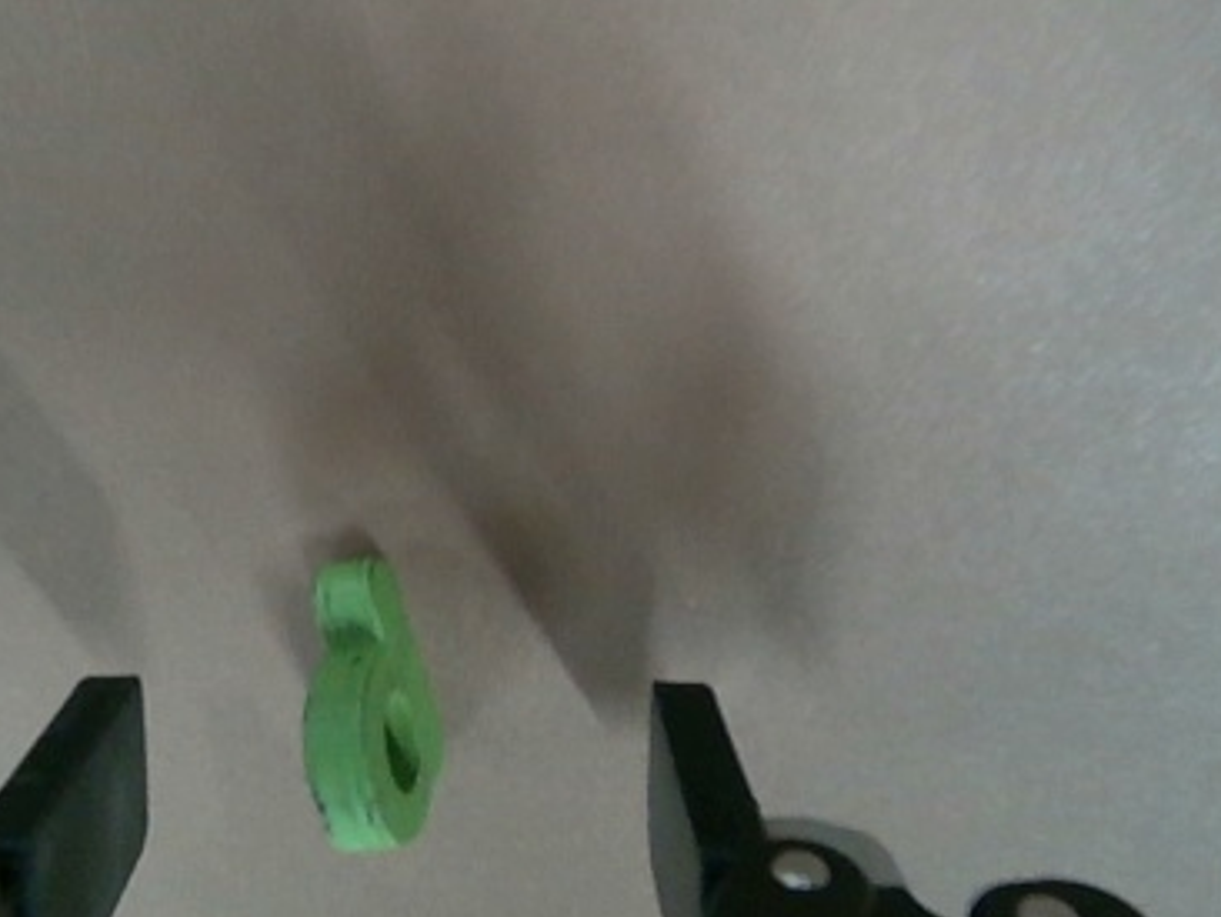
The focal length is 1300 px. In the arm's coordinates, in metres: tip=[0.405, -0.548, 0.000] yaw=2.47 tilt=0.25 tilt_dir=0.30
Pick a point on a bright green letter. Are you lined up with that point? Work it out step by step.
Bright green letter: pixel (375, 711)
Where the gripper would land: (393, 786)
Error right in the picture ≈ 0.000 m
Error up in the picture ≈ 0.015 m
Picture right, in the arm's axes = (cos(yaw), sin(yaw)) = (cos(2.47), sin(2.47)) = (-0.783, 0.622)
Picture up, in the arm's axes = (-sin(yaw), cos(yaw)) = (-0.622, -0.783)
Move = error right × picture right + error up × picture up = 0.000 × (-0.783, 0.622) + 0.015 × (-0.622, -0.783) = (-0.009, -0.012) m
Target = tip + move = (0.405, -0.548) + (-0.009, -0.012) = (0.396, -0.560) m
Distance to move = √((-0.009)² + (-0.012)²) = 0.015 m
Lined up (within 0.02 m)? 0.015 < 0.02, so yes
